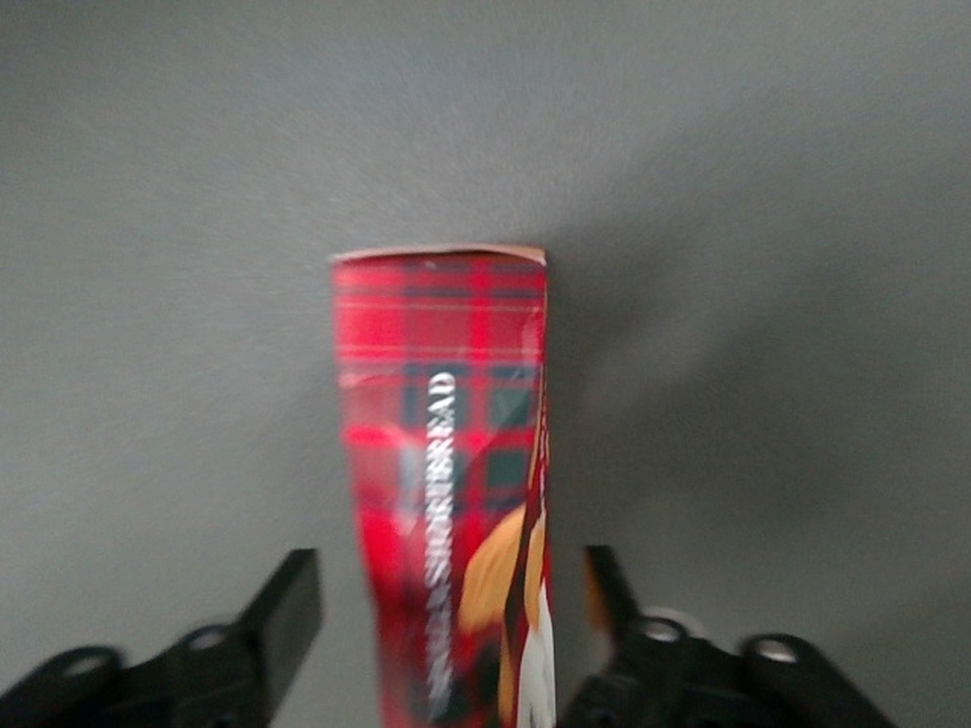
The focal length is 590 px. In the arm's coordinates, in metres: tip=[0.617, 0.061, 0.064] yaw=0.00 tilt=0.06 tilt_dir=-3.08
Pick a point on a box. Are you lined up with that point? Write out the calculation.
Box: at (440, 334)
Going straight down, the gripper lands at: (446, 560)
Gap right in the image: about 0.005 m
Gap up in the image: about 0.067 m
Image right, in the arm's axes = (cos(yaw), sin(yaw)) = (cos(0.00), sin(0.00)) = (1.000, 0.000)
Image up, in the arm's axes = (-sin(yaw), cos(yaw)) = (0.000, 1.000)
Move = gap right * image right + gap up * image up = 0.005 * (1.000, 0.000) + 0.067 * (0.000, 1.000) = (0.005, 0.067) m
Target = tip + move = (0.617, 0.061) + (0.005, 0.067) = (0.622, 0.128) m
Length of the move = sqrt(0.005^2 + 0.067^2) = 0.067 m
Lined up (within 0.02 m)? 0.067 >= 0.02, so no
